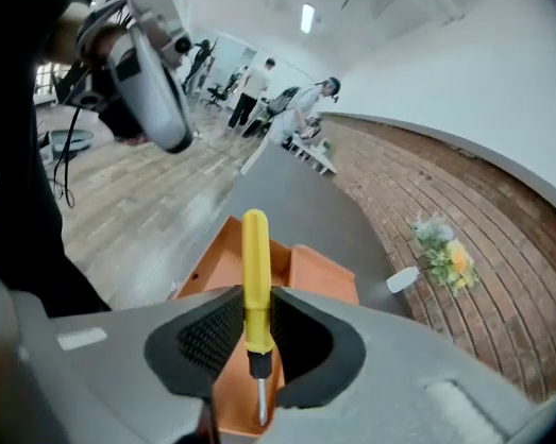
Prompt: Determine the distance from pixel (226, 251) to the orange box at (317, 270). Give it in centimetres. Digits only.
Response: 15

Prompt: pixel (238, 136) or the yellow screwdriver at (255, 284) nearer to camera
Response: yellow screwdriver at (255, 284)

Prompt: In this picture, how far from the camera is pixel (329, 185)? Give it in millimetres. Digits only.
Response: 1010

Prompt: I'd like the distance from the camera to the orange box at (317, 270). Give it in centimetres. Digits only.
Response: 25

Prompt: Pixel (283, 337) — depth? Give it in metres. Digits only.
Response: 0.09

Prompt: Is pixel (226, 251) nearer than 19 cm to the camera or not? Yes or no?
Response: No.

